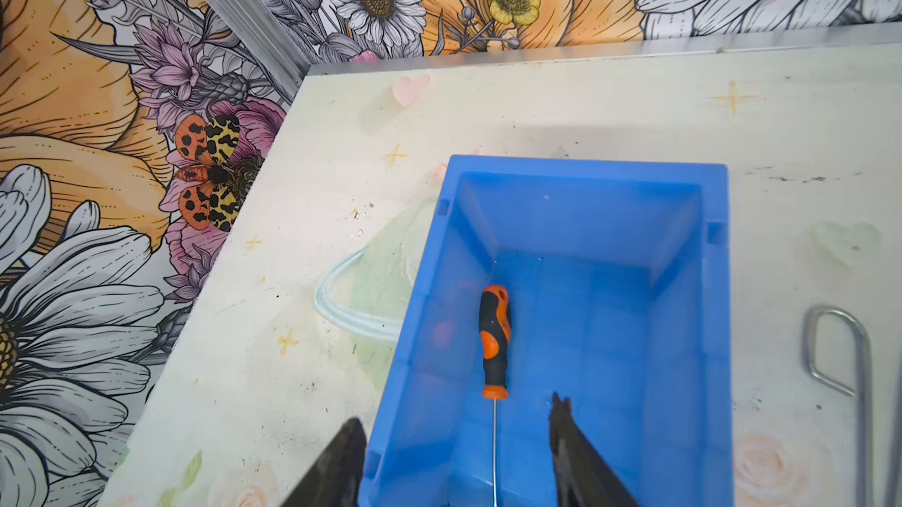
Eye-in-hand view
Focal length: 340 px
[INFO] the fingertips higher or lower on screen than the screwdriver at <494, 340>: lower
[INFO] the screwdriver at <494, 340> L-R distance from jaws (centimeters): 3.0 to the right
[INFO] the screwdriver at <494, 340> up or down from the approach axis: down
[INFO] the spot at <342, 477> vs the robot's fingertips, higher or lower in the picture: lower
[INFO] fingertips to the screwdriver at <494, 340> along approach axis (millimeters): 139
